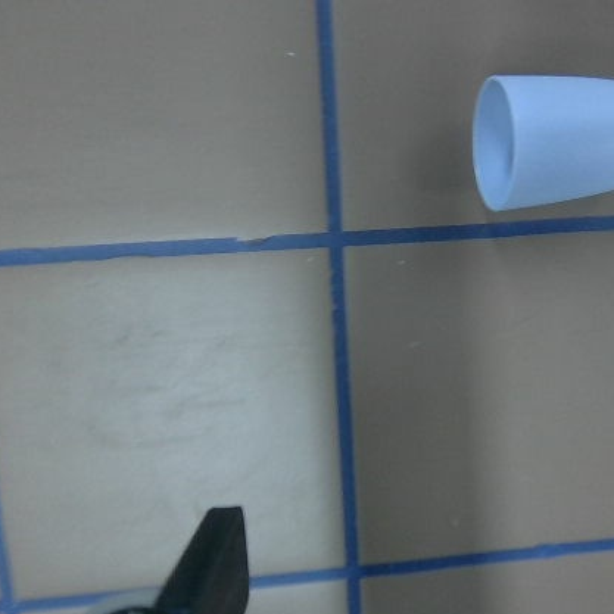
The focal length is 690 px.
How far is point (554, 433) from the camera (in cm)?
50.0
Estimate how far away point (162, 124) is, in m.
0.430
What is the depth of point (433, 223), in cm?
46.1
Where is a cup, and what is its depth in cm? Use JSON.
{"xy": [555, 139], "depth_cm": 38.6}
